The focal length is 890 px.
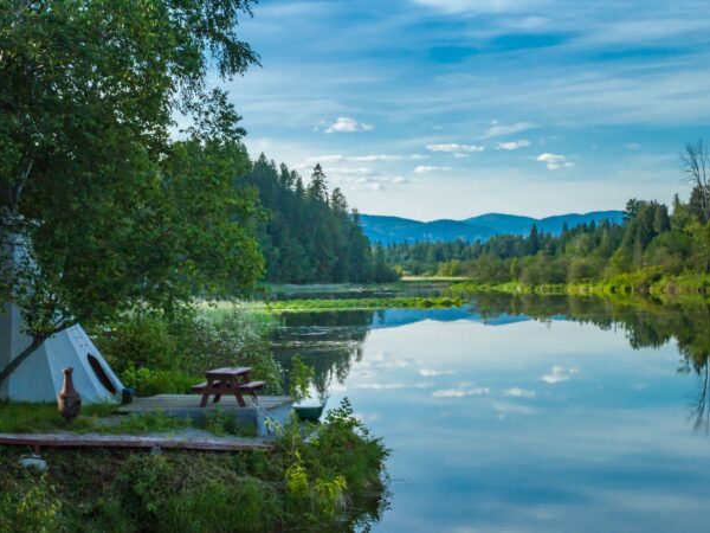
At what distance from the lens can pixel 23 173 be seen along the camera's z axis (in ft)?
42.7

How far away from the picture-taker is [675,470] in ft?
51.6

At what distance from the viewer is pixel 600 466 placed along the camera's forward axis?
15923 millimetres

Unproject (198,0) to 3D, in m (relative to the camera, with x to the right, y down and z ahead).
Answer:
(-2.88, -4.89, 16.39)

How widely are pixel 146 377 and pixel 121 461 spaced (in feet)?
20.8

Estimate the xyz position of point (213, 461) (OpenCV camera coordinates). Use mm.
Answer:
(-1885, 2594, 11879)

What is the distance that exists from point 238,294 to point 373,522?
5043 mm

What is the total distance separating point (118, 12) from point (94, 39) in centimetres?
51

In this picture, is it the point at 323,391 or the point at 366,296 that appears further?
the point at 366,296

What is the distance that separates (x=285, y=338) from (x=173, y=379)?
2032 centimetres

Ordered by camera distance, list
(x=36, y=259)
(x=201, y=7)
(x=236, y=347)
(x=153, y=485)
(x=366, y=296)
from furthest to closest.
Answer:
1. (x=366, y=296)
2. (x=236, y=347)
3. (x=201, y=7)
4. (x=36, y=259)
5. (x=153, y=485)

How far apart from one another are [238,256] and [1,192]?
12.6ft

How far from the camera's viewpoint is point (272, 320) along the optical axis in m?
47.5

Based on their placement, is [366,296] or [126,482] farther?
[366,296]

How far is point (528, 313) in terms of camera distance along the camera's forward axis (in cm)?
5656

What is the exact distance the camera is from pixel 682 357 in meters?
32.6

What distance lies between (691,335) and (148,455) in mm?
32788

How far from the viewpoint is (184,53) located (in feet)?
48.5

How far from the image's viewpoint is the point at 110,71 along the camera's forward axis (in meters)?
12.7

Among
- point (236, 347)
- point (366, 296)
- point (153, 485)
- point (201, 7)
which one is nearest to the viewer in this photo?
point (153, 485)

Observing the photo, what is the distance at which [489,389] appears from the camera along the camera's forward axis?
988 inches

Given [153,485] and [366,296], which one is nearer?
[153,485]

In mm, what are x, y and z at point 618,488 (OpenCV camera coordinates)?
(4230, 3566, 14398)
